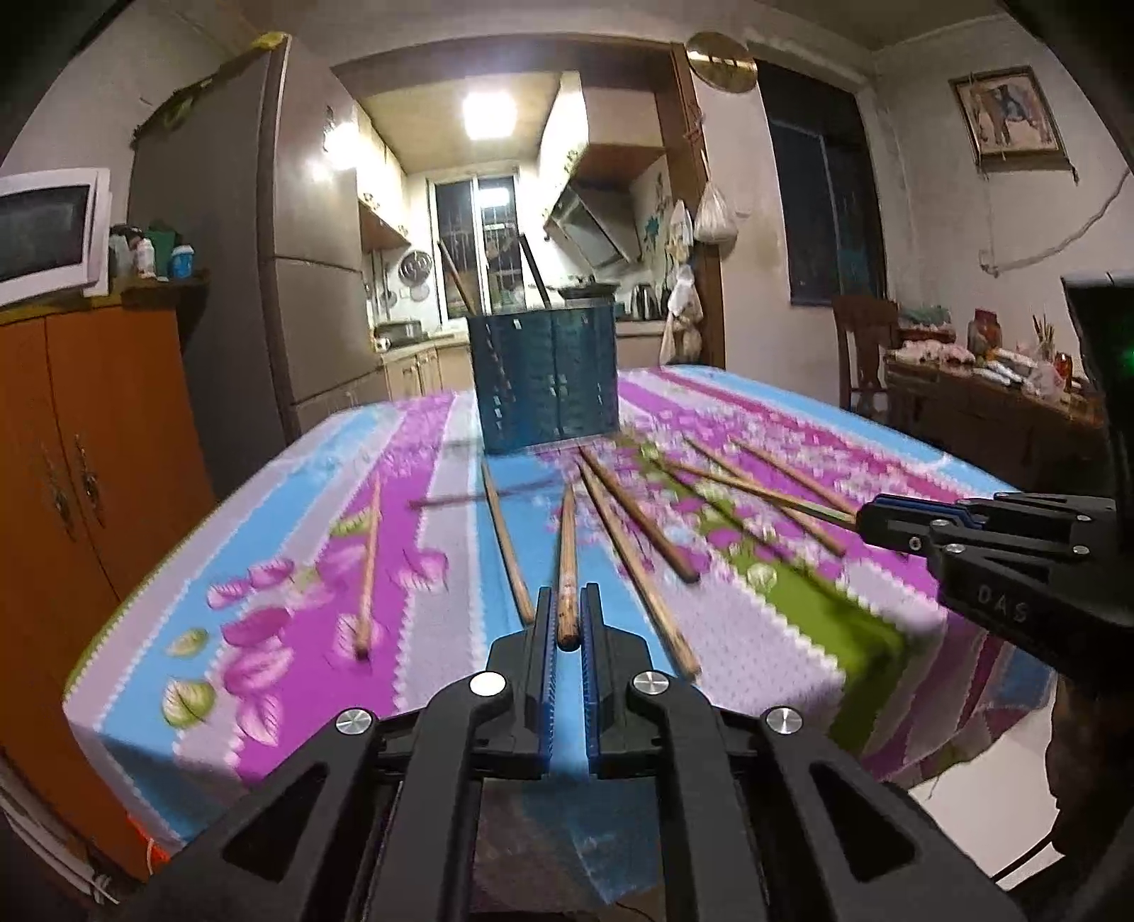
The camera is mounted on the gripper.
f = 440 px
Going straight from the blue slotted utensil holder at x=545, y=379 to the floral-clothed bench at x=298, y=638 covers 31.2 centimeters.
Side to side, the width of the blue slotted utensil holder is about 14.4 centimeters.
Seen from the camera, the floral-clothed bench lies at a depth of 18.8 centimeters.
